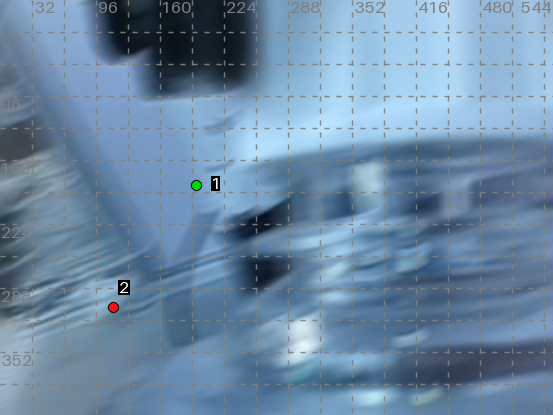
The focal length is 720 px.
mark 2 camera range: 81.1 cm
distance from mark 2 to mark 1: 16.9 cm
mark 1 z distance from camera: 79.0 cm
